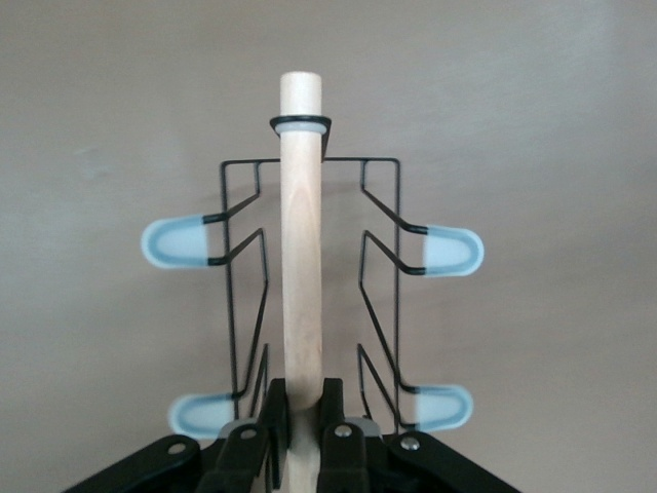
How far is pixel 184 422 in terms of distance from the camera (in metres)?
0.160

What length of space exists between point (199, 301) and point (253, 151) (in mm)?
161

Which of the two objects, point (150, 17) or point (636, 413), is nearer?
point (150, 17)

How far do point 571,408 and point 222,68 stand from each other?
0.501 meters

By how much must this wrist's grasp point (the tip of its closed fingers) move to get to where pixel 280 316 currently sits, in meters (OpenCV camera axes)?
(-0.042, 0.006, 0.246)

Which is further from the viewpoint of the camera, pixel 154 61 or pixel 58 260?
pixel 58 260

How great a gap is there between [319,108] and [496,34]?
334mm

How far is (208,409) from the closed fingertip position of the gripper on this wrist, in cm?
4.0

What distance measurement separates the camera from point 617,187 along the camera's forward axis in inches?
15.44

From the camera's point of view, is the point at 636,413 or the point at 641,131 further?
the point at 636,413

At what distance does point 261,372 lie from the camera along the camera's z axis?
0.377m

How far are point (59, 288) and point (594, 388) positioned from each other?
22.50 inches

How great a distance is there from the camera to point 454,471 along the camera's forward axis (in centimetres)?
9.7

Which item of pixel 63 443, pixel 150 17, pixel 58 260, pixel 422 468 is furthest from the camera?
pixel 63 443

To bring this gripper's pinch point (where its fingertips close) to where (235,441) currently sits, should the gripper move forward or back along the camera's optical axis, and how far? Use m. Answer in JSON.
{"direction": "back", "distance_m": 0.050}

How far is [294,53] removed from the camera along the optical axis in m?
0.375

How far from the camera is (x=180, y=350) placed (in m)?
0.415

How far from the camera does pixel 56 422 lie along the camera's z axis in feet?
1.398

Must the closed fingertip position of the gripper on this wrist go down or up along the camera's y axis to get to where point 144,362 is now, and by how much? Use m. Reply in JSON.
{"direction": "down", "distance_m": 0.055}

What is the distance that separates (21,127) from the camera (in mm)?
384

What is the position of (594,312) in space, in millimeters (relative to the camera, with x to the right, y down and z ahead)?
(273, 64, 409)

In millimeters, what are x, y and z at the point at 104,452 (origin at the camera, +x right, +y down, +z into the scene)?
(-249, 220, 431)

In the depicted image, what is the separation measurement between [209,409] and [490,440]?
14.78 inches

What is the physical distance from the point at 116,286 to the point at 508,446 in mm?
451

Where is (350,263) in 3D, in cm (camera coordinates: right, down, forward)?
(1.9, 1.3, 40.3)

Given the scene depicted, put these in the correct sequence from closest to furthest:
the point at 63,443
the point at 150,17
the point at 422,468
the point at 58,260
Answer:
the point at 422,468 → the point at 150,17 → the point at 58,260 → the point at 63,443

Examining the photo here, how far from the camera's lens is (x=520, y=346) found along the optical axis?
1.360ft
